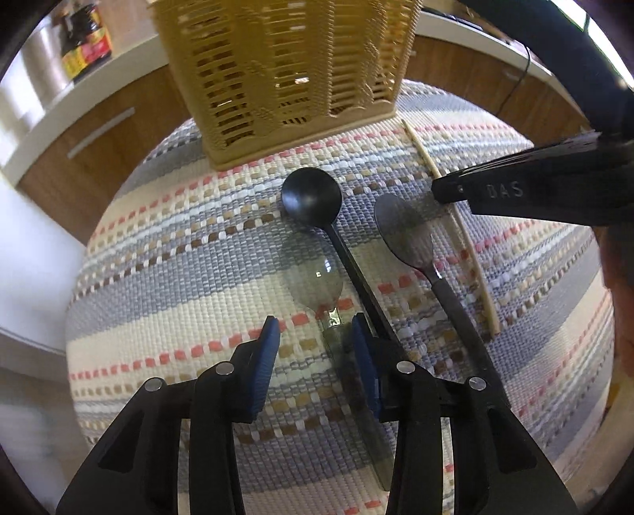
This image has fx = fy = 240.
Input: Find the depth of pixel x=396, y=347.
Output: About 3.6 in.
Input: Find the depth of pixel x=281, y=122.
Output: About 6.2 in.
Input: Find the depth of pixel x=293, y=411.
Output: About 4.3 in.
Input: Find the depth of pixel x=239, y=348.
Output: About 3.7 in.
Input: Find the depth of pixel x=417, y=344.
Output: About 4.8 in.
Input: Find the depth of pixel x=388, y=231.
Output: About 5.4 in.
